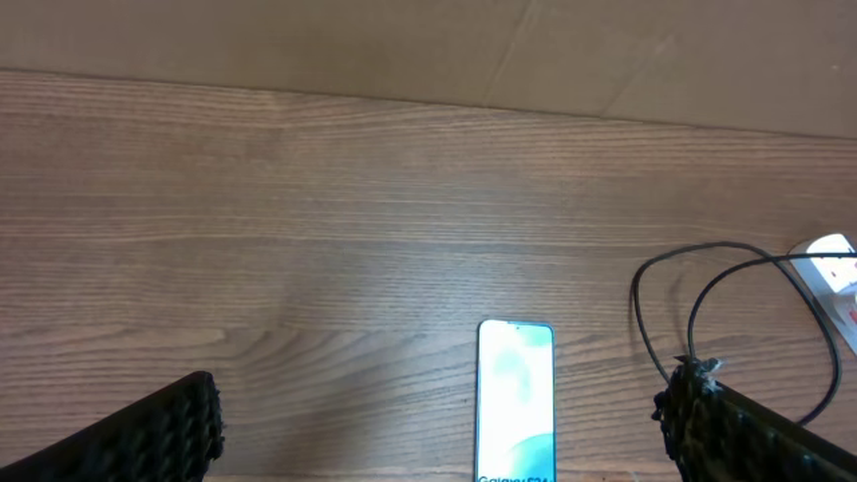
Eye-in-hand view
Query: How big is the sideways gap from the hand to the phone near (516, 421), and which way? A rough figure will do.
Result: The lateral move that lines the hand up with the phone near (516, 421) is 8 cm right.
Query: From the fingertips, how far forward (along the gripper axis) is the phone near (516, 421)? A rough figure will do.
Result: The along-axis distance from the fingertips to the phone near (516, 421) works out to 22 cm.
